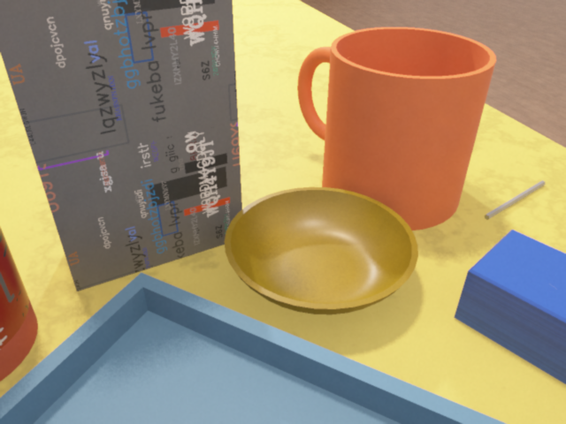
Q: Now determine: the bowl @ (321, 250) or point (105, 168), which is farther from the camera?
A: bowl @ (321, 250)
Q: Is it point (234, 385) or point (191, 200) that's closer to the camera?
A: point (234, 385)
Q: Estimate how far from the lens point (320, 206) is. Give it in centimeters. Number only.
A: 29
